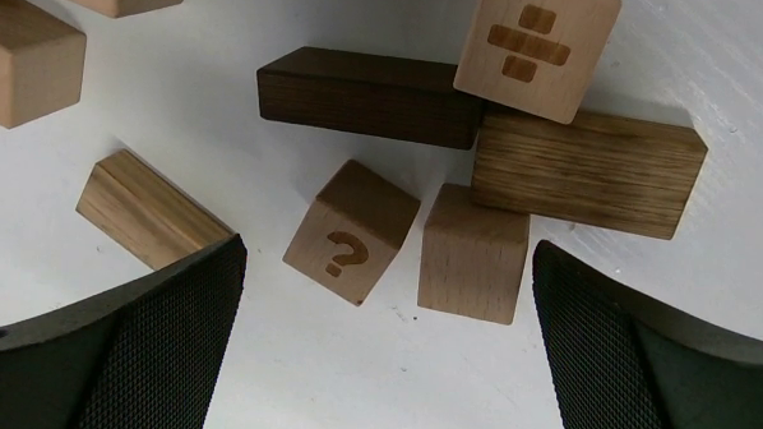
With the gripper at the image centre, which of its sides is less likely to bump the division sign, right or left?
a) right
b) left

b)

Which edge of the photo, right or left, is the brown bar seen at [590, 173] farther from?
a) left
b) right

a)

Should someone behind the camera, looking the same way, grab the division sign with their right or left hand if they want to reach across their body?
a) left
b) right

a)

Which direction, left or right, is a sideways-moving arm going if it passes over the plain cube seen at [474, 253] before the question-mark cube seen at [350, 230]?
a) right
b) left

b)

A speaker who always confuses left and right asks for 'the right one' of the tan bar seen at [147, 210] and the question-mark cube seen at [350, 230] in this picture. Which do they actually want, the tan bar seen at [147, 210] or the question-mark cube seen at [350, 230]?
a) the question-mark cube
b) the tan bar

b)

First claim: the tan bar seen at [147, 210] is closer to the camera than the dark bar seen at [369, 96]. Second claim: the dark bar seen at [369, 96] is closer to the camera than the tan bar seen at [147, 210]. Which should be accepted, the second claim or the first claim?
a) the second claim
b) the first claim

a)

